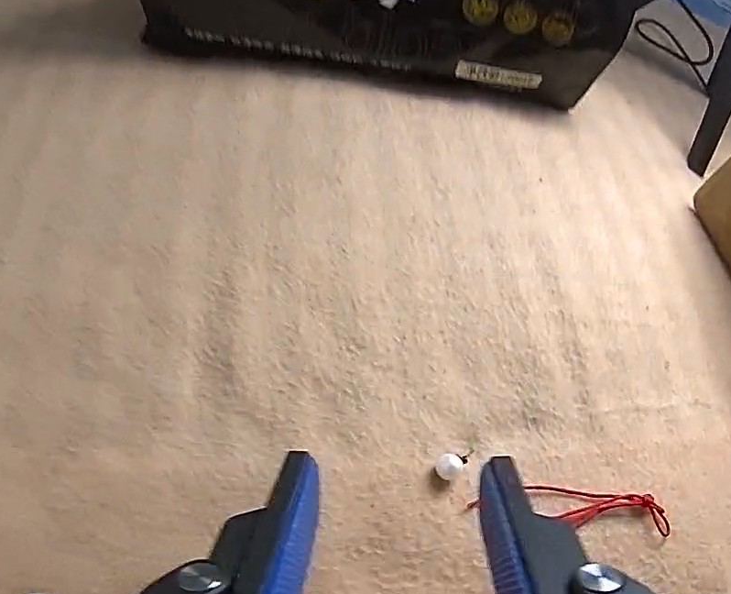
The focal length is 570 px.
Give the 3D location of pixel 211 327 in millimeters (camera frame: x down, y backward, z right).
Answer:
(10, -179, -50)

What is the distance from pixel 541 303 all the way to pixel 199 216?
0.134 m

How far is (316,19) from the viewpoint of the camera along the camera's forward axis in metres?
0.238

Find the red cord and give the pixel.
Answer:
(611, 502)

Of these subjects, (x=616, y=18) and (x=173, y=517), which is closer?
(x=173, y=517)

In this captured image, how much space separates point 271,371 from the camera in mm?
176

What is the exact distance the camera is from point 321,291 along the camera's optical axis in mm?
195

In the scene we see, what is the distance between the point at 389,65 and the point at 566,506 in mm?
209

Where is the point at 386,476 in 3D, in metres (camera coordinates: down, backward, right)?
(0.054, -0.166, 0.006)

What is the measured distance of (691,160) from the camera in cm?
30.0

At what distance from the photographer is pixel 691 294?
0.783 ft

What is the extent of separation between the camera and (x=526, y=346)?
0.202m

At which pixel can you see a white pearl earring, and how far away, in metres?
(448,469), 0.167 metres

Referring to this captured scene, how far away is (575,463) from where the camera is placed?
0.595 ft

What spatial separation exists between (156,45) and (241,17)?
4.7 centimetres

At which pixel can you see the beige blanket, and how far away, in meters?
(27, 300), 0.167 meters

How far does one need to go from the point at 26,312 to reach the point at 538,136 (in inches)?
9.57

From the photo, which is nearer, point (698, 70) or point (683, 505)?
point (683, 505)

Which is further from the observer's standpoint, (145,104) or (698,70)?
(698,70)

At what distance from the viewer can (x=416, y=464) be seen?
17.0cm
